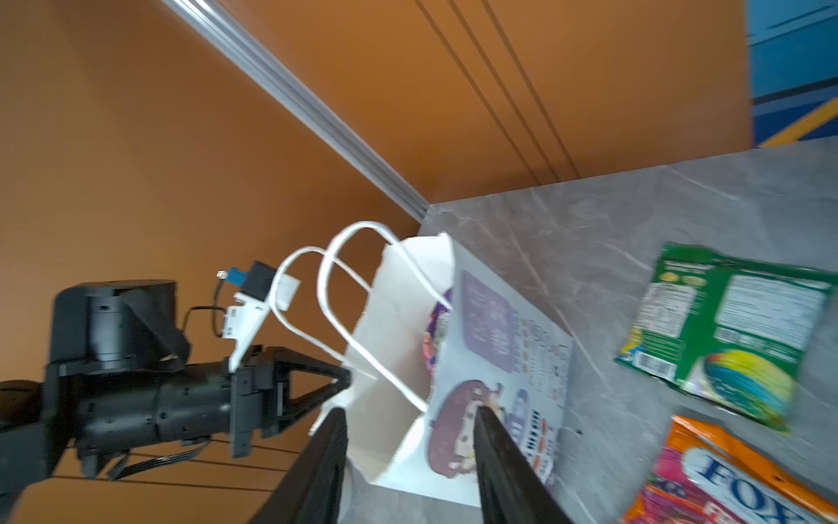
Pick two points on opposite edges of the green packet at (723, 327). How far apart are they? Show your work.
Real span ≈ 15.0 cm
Edge pixels: (698, 396), (748, 260)
Span in the image = √((748 - 698)² + (396 - 260)²) = 145 px
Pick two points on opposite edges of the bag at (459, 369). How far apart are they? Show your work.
Real span ≈ 26.9 cm
Edge pixels: (345, 352), (566, 385)
Span in the image = √((566 - 345)² + (385 - 352)²) = 223 px
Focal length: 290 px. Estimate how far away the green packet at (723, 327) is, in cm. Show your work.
Distance = focal length · real span / span in the image = 290 · 15.0 / 145 = 30.0 cm
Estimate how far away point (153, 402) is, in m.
0.230
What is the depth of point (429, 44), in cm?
42.6
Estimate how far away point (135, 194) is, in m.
0.478
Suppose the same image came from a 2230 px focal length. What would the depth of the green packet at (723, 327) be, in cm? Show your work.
Distance = focal length · real span / span in the image = 2230 · 15.0 / 145 = 230.7 cm
